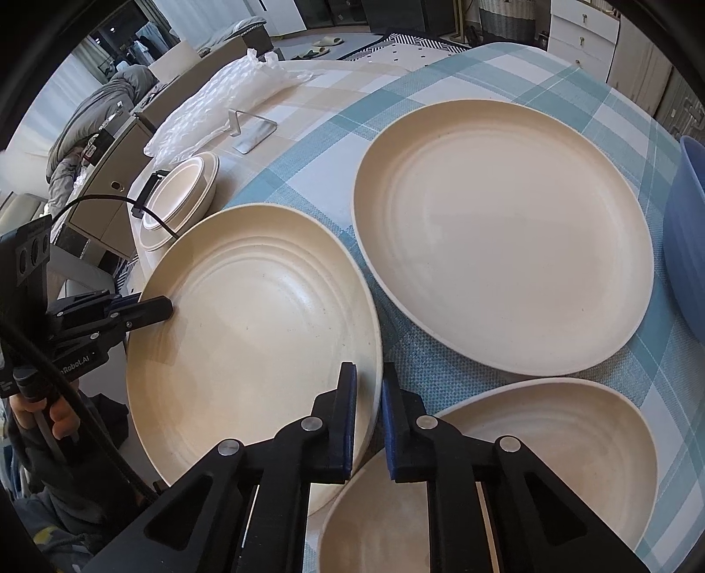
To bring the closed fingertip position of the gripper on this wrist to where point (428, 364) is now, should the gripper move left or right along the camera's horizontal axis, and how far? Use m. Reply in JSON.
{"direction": "right", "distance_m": 0.033}

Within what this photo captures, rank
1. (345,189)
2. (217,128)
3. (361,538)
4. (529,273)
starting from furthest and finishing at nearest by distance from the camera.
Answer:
(217,128) > (345,189) > (529,273) > (361,538)

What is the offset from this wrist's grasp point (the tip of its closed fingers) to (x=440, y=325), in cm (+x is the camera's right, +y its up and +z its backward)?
(3.8, 2.6, -0.7)

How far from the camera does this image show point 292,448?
0.066 m

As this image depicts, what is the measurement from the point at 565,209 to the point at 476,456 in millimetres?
180

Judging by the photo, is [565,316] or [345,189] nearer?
[565,316]

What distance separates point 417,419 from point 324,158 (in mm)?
209

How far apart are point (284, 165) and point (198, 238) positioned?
0.103 metres

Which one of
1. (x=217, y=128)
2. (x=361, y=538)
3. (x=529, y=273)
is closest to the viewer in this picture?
(x=361, y=538)

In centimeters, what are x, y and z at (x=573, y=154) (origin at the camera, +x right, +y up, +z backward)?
(16.9, 12.3, -14.4)

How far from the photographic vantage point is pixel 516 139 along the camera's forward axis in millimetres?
157

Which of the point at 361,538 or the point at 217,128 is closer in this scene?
the point at 361,538

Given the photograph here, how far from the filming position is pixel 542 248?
14.6 cm

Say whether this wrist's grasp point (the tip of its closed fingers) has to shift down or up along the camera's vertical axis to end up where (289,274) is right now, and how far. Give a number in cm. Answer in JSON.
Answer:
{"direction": "up", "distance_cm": 5.5}

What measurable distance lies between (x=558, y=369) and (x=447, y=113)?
0.181m

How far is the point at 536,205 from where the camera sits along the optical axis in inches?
5.98

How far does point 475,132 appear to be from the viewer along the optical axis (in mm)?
163

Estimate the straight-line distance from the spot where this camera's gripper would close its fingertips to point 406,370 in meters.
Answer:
0.025

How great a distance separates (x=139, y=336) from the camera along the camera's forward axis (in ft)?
0.504

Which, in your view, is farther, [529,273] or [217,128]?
[217,128]

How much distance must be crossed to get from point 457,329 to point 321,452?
9.5 centimetres

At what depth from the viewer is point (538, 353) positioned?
4.79 inches

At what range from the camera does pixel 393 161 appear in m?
0.158

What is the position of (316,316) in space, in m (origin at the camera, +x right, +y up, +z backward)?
(-0.029, -0.006, -0.154)

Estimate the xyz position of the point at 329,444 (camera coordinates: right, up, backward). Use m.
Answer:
(-0.011, -0.041, -0.072)

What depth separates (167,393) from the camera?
0.509 ft

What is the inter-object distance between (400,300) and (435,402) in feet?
0.191
